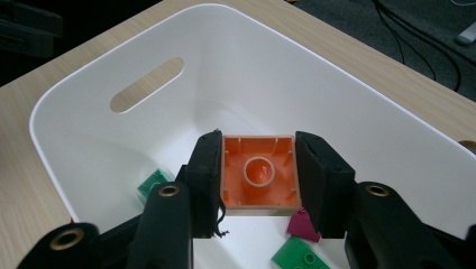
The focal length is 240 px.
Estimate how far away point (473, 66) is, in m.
1.18
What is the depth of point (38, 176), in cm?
30.1
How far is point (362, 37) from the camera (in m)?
1.31
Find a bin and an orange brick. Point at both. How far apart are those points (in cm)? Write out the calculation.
Bin: pixel (253, 67), depth ~ 24.1 cm
Orange brick: pixel (258, 173), depth ~ 10.2 cm
Offset across the image ~ 8.2 cm
Depth offset = 24.1 - 10.2 = 13.9 cm
Distance = sqrt(offset across the image**2 + depth offset**2) = sqrt(8.2**2 + 13.9**2) = 16.1 cm
